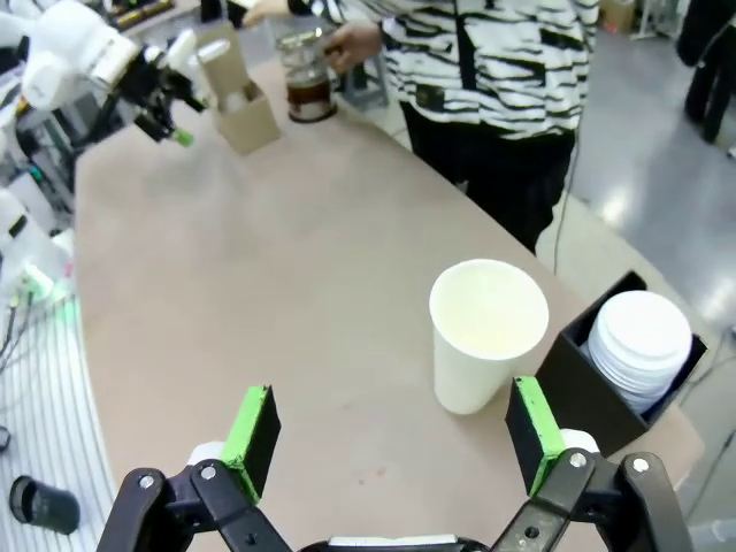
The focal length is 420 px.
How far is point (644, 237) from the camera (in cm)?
164.0
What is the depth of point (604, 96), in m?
2.403
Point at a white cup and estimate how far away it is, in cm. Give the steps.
Position in the image: (489, 311)
Endpoints: (434, 339), (544, 331)
Size in the image = √((544 - 434)² + (339 - 331)²) = 110 px
Actual size ≈ 8.2 cm
Depth = focal length × actual size / size in the image = 420 × 8.2 / 110 = 31.3 cm
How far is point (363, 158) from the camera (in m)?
0.673
